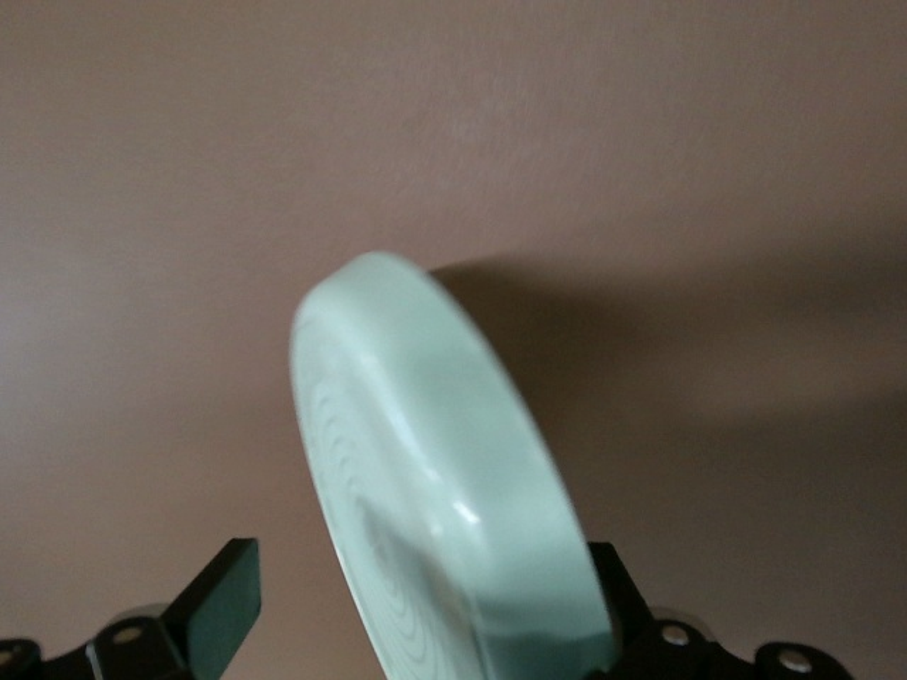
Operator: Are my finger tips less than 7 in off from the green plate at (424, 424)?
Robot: Yes
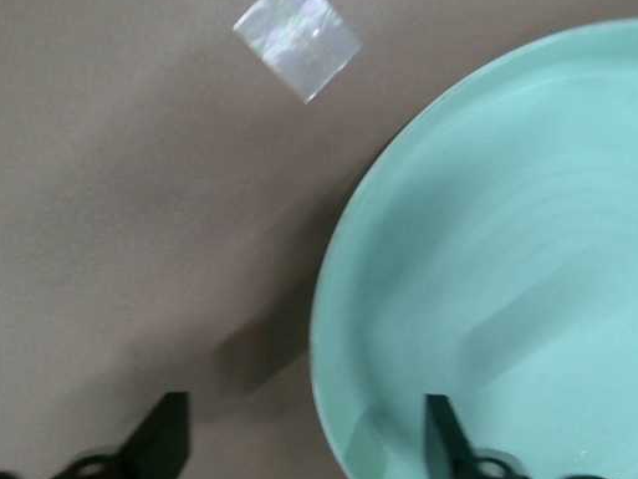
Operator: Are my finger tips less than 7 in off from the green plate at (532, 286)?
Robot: Yes
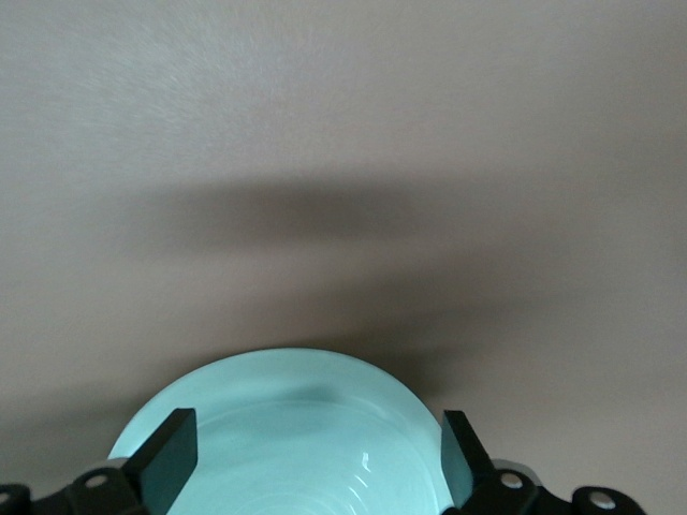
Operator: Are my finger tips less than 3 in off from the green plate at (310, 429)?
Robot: Yes
